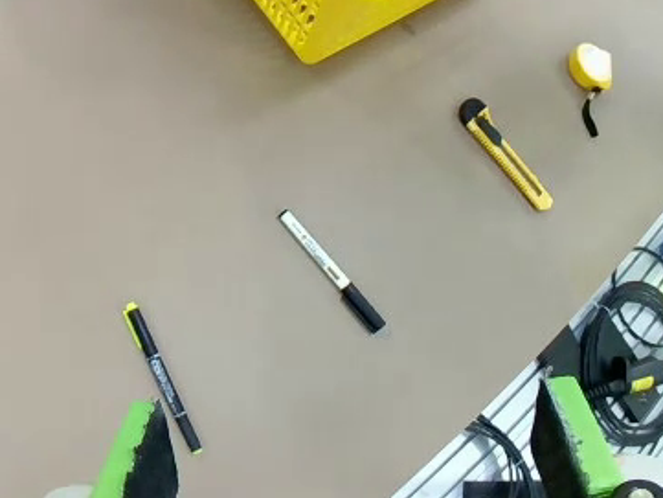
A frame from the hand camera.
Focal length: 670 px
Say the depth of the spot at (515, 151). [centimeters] 70.7 centimeters.
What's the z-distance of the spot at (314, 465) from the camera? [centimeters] 55.3 centimeters.
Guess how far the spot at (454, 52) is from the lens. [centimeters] 71.6 centimeters.
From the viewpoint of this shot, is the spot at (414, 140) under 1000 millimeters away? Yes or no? Yes.
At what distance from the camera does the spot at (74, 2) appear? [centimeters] 58.1 centimeters.
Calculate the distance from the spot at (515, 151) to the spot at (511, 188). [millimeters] 45 millimeters.
